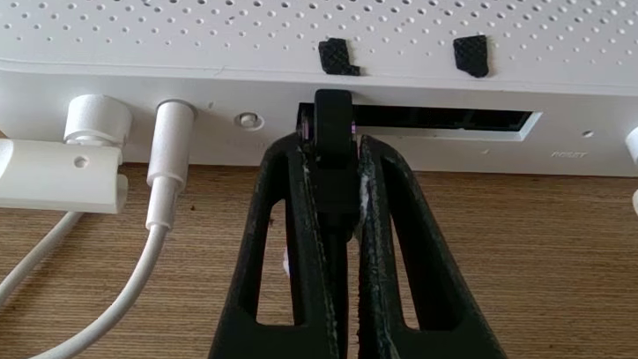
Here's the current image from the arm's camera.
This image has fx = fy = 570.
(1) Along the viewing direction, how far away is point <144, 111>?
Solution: 12.6 cm
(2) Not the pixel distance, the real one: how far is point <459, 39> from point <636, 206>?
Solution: 5.8 cm
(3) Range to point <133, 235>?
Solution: 13.4 cm
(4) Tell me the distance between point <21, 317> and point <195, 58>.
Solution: 6.7 cm
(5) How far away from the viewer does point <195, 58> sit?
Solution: 12.0 cm
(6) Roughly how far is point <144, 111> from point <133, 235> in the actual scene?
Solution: 3.0 cm
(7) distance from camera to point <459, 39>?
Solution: 12.8 cm
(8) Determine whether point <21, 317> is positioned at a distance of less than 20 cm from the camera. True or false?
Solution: true
